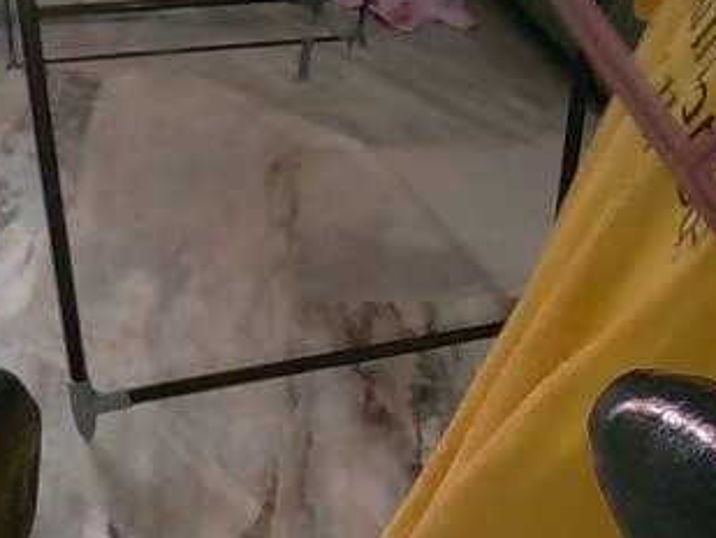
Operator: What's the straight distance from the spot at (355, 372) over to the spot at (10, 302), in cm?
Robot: 38.1cm.
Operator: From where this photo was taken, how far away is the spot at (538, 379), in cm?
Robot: 36.8cm.
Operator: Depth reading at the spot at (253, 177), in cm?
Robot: 122.1cm.
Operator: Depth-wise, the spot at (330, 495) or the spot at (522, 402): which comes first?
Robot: The spot at (522, 402).
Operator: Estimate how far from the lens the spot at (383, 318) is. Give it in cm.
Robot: 108.3cm.
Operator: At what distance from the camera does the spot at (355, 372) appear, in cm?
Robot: 101.7cm.
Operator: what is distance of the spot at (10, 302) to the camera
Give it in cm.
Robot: 99.5cm.
